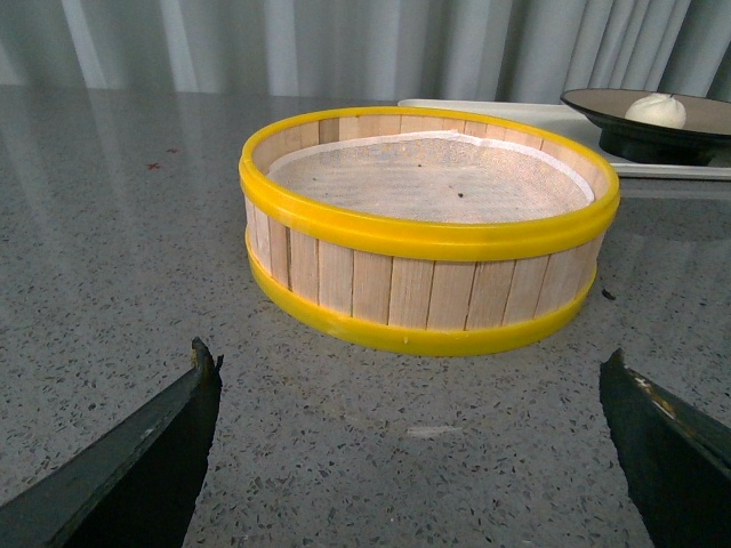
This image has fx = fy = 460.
The distance between the lens and the point at (536, 200) is 12.2 inches.
Measured from the camera, the farther of the point at (314, 428) and the point at (121, 80) is the point at (121, 80).
The z-distance from the camera to the point at (80, 373) is 7.6 inches.
By my estimate, the point at (109, 48) is 26.6 inches from the camera.
In camera coordinates, the point at (493, 515) has a depth of 5.8 inches.
